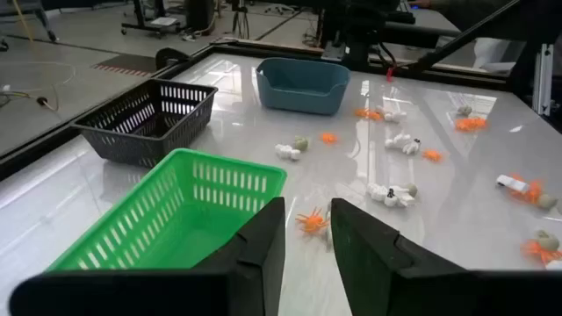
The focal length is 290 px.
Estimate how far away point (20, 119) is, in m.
2.022
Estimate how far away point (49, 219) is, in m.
0.265
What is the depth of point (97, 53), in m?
3.237
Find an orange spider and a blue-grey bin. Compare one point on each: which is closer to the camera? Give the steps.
Orange spider: pixel (313, 220), depth ≈ 27.9 cm
Blue-grey bin: pixel (301, 84), depth ≈ 53.8 cm
Depths: 27.9 < 53.8
Answer: orange spider
